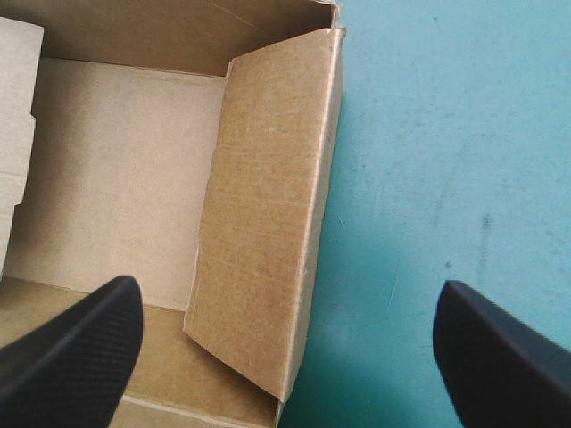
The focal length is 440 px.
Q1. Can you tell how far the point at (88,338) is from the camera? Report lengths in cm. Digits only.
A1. 9.2

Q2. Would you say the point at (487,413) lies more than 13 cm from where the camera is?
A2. No

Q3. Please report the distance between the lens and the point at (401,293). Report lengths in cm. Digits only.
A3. 29.9

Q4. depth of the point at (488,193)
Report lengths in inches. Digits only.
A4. 11.6

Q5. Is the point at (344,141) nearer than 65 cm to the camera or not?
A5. Yes

